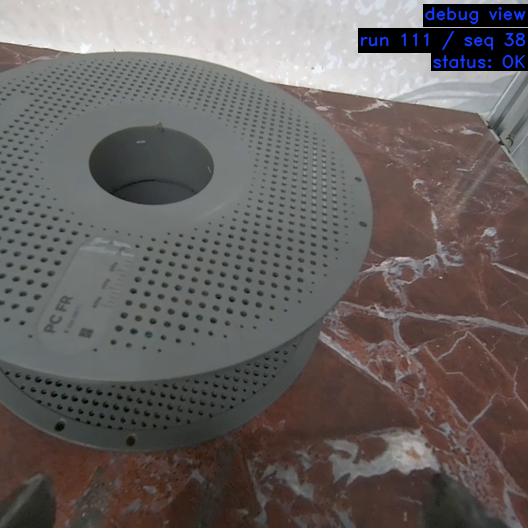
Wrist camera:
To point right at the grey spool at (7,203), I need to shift 8.4 cm to the left and 4.8 cm up.
